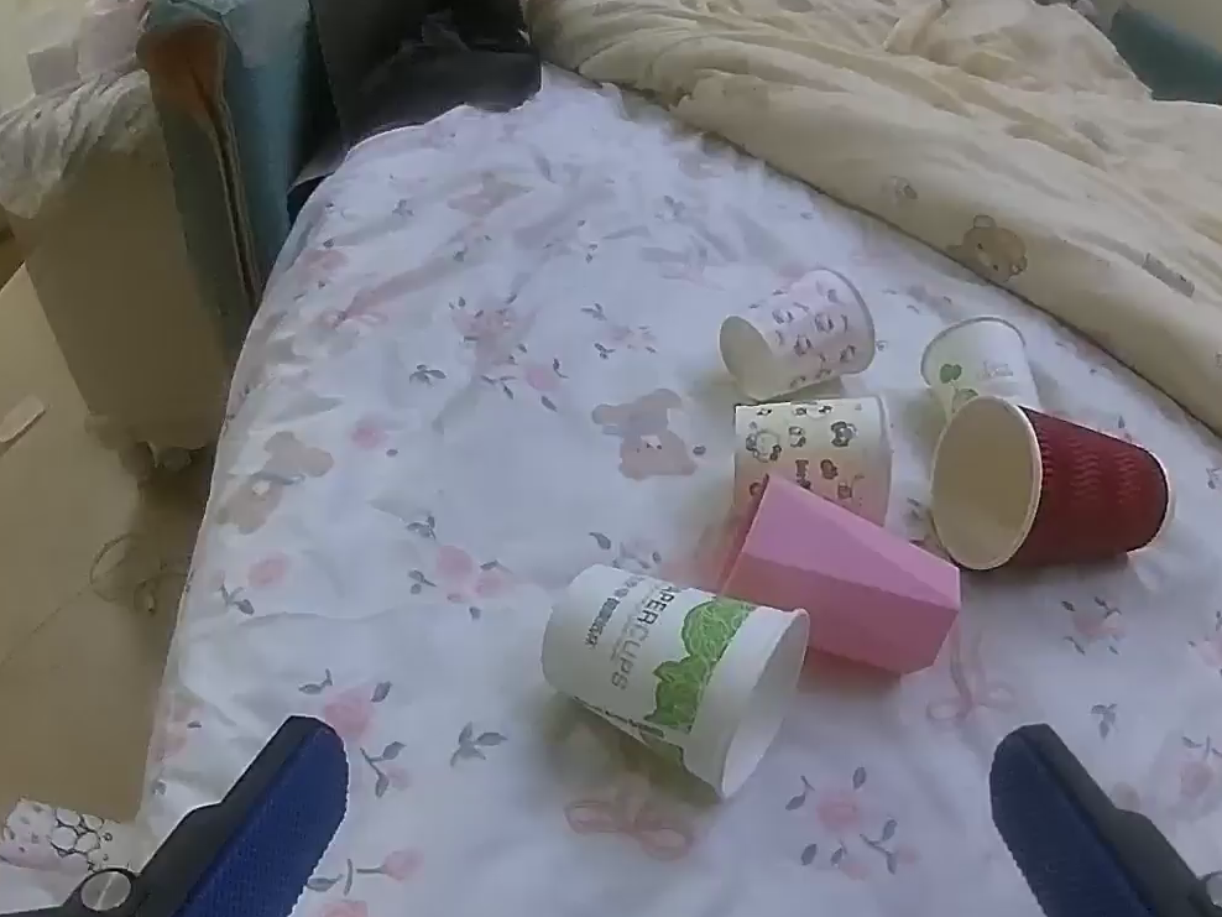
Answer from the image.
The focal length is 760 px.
Input: Am I right that the small white cup at (x=809, y=332) is wider than 3 in?
A) No B) Yes
Output: A
Input: Along its longest axis, how long is the small white cup at (x=809, y=332)?
A) 16 in B) 2 in C) 7 in D) 3 in
Output: D
Input: What's the depth to the small white cup at (x=809, y=332)?
A) 16 in B) 25 in
Output: A
